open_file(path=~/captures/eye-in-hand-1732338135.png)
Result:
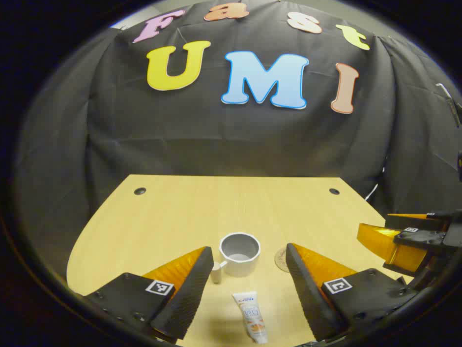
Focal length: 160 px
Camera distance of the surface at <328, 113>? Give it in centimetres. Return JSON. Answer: {"answer_cm": 53.1}
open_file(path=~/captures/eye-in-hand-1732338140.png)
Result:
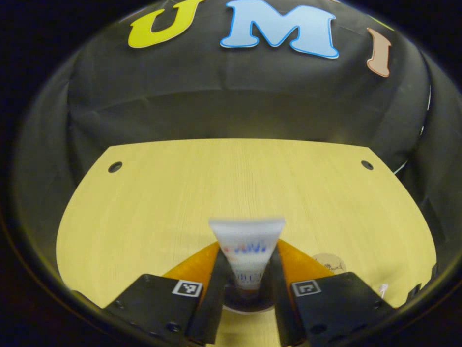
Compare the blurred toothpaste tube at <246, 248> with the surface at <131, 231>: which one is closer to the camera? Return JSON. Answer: {"answer": "blurred toothpaste tube at <246, 248>"}
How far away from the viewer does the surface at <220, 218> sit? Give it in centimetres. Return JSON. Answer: {"answer_cm": 31.1}
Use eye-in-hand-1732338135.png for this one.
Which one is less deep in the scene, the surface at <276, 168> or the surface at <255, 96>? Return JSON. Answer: {"answer": "surface at <255, 96>"}
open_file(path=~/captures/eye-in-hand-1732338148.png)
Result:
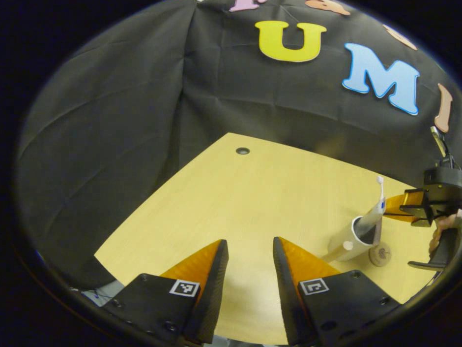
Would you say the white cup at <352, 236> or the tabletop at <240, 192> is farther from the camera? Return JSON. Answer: {"answer": "tabletop"}
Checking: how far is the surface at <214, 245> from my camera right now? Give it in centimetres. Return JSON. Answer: {"answer_cm": 13.2}
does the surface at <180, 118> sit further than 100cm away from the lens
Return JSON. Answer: {"answer": false}
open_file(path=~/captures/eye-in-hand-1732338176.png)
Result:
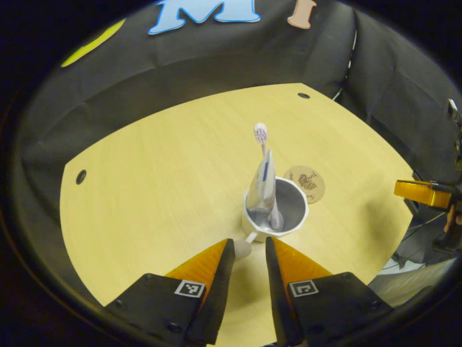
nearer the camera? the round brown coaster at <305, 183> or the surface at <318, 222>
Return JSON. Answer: {"answer": "surface at <318, 222>"}
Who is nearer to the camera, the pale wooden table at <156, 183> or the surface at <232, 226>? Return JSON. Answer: {"answer": "surface at <232, 226>"}
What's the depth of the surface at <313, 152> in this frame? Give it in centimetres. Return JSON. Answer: {"answer_cm": 28.6}
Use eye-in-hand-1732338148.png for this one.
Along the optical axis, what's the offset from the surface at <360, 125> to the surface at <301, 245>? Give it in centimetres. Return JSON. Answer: {"answer_cm": -19.7}
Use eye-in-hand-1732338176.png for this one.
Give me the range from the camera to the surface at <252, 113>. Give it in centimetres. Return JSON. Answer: {"answer_cm": 37.9}
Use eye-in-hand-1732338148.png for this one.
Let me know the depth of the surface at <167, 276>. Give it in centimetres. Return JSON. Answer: {"answer_cm": 7.9}
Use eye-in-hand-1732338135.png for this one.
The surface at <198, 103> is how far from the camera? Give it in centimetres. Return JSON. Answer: {"answer_cm": 67.5}
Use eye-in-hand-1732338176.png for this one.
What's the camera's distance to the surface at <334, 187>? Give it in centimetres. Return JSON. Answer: {"answer_cm": 23.5}
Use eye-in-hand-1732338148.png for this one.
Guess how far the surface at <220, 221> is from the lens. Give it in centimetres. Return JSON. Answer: {"answer_cm": 37.5}
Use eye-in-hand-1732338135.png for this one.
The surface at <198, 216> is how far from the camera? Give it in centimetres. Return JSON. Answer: {"answer_cm": 48.0}
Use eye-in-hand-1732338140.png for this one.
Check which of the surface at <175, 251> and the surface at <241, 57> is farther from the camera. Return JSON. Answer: {"answer": "surface at <241, 57>"}
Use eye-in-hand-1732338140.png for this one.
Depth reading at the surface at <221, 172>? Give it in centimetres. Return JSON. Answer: {"answer_cm": 41.8}
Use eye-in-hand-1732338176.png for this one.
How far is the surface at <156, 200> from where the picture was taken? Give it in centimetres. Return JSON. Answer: {"answer_cm": 24.1}
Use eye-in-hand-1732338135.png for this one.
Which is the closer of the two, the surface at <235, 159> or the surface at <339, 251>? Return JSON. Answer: {"answer": "surface at <339, 251>"}
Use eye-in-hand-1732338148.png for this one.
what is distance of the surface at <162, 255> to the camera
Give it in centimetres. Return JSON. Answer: {"answer_cm": 28.7}
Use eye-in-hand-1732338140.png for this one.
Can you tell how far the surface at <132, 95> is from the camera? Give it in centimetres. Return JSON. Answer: {"answer_cm": 46.6}
